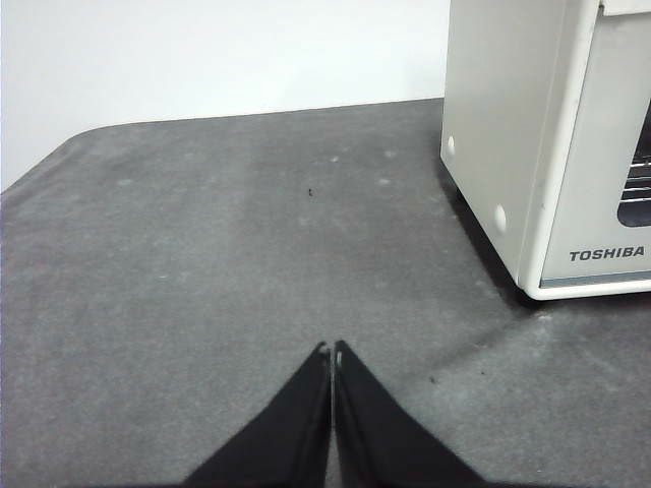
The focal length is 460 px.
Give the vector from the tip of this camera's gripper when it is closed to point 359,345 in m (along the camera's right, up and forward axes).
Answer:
(0.015, -0.032, 0.158)

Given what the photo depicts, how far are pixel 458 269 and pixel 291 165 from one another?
0.847 feet

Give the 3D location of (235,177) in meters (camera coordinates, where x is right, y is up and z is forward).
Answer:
(-0.107, 0.074, 0.507)

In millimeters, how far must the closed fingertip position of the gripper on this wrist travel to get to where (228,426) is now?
145

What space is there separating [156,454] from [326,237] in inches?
8.32

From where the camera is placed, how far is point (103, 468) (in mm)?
226

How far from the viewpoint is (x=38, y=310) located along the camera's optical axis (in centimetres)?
33.6

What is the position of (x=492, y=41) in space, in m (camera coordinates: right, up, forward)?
(0.095, 0.122, 0.278)

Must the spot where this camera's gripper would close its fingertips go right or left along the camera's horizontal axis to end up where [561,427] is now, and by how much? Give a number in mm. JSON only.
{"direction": "right", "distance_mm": 110}

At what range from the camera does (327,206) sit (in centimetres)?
43.4

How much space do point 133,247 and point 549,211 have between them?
0.33 metres

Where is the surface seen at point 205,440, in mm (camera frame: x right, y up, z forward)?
(-64, -99, 234)

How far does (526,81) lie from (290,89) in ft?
1.59

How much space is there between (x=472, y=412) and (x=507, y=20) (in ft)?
0.69

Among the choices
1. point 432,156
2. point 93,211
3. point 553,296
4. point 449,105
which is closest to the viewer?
point 553,296

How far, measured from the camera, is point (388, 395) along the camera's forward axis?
0.297ft

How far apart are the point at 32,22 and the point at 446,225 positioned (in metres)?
0.61

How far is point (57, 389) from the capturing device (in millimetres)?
270

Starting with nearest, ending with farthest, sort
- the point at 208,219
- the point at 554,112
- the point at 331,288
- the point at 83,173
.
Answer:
the point at 554,112 → the point at 331,288 → the point at 208,219 → the point at 83,173

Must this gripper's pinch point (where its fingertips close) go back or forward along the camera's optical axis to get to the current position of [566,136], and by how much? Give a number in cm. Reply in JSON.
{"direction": "forward", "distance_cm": 8.9}

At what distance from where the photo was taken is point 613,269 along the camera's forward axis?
0.26 m

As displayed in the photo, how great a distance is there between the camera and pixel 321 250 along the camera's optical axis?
0.37 meters

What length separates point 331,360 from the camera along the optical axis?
10.9 centimetres

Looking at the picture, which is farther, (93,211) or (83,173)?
(83,173)

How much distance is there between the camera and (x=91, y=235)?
0.42 metres

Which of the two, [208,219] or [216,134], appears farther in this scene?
[216,134]

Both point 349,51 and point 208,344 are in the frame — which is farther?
point 349,51
